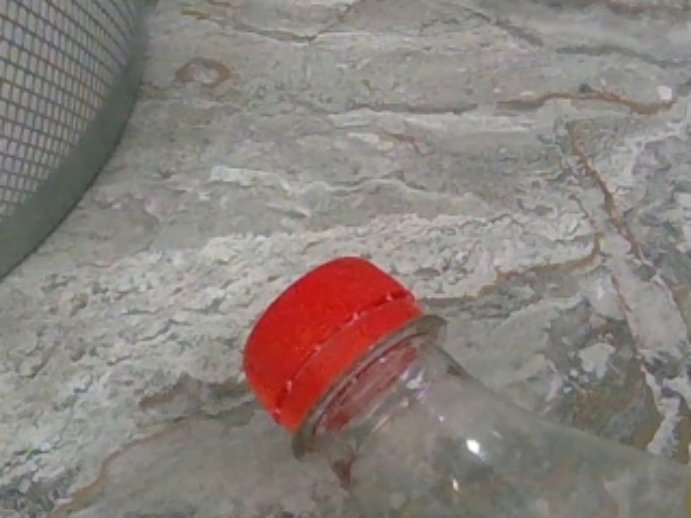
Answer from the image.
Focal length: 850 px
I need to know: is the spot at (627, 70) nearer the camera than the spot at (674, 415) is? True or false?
False.

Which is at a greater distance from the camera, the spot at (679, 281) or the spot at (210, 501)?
spot at (679, 281)

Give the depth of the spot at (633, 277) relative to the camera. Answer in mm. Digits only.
197

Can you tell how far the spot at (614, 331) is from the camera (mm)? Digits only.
189

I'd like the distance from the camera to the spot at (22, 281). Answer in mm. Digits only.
183

